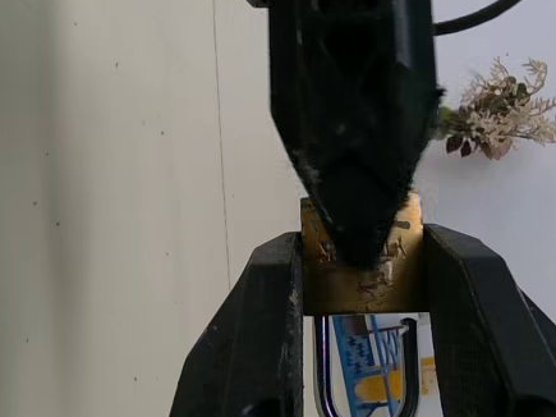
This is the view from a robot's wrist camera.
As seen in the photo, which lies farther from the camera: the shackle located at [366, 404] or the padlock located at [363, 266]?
Of the shackle located at [366, 404] and the padlock located at [363, 266], the one with the larger depth is the shackle.
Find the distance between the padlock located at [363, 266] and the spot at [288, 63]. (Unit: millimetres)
The padlock located at [363, 266] and the spot at [288, 63] are 40 millimeters apart.
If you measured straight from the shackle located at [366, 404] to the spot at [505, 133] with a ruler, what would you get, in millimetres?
The straight-line distance between the shackle located at [366, 404] and the spot at [505, 133] is 374 millimeters.
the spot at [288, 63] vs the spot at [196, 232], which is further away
From the camera's viewpoint, the farther of the spot at [288, 63] and the spot at [196, 232] is the spot at [196, 232].
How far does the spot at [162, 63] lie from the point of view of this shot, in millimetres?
From the viewpoint of this photo, the spot at [162, 63] is 318 millimeters away.
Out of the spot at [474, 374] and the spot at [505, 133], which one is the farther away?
Ranking the spot at [474, 374] and the spot at [505, 133] by depth, the farther comes out as the spot at [505, 133].
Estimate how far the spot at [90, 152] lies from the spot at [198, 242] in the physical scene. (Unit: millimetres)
Between the spot at [198, 242] and the spot at [90, 152], the distance is 99 millimeters.
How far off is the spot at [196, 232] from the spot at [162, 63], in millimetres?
A string stretched from the spot at [162, 63] to the spot at [196, 232] would measure 109 millimeters.
